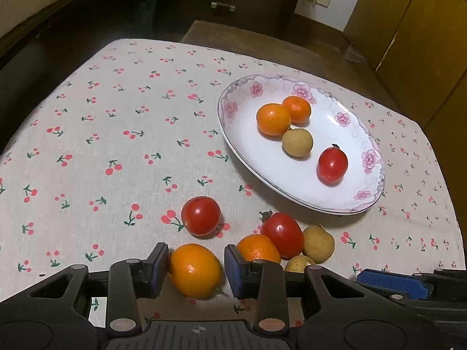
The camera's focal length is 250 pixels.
Input: Going by the image alone, is the orange seen at column 195, row 269 on the right or the left of the yellow fruit seen at column 318, row 246? Answer in JSON.
Output: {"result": "left"}
Input: From the camera's view, compared with the cherry-print cloth seen at column 95, row 179, is the yellow fruit seen at column 318, row 246 right or left? Answer in JSON.
Output: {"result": "right"}
Input: in this photo, which way does the white flowered plate seen at column 331, row 125 have to slide to end up at the cherry-print cloth seen at column 95, row 179: right or left? Answer in JSON.
Output: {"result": "left"}
Input: is the white flowered plate seen at column 331, row 125 down or up from the orange seen at column 195, row 269 in the frame
Answer in JSON.
Output: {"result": "up"}
Input: Seen from the camera, does the white flowered plate seen at column 331, row 125 have to move closer or farther to get over to the yellow fruit seen at column 318, row 246? Answer in JSON.
Output: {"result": "closer"}
Input: Is the measured width of the orange seen at column 195, row 269 above 8 cm? Answer in JSON.
Output: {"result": false}
